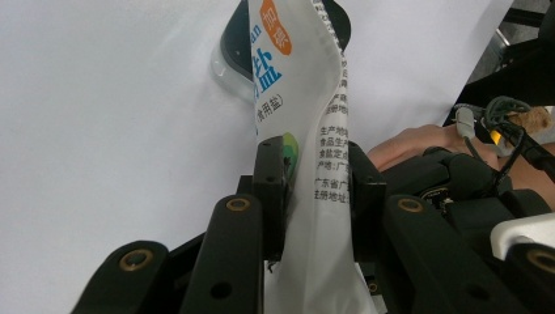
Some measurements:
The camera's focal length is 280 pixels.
[request] Tell me how far it is between the surface at (x=130, y=178) and the surface at (x=66, y=189). Measure in inches. Round it.
[reply] 2 inches
[request] In this picture, how far from the camera is the surface at (x=130, y=178)? Measure in inches. Round it.
[reply] 9 inches
[request] What's the depth to the surface at (x=66, y=189)? Measure in inches. Round it.
[reply] 8 inches
[request] please estimate depth for the surface at (x=34, y=73)
Measure in inches. Round it.
[reply] 8 inches
[request] distance camera the surface at (x=45, y=280)
Measure in inches. Round it.
[reply] 8 inches
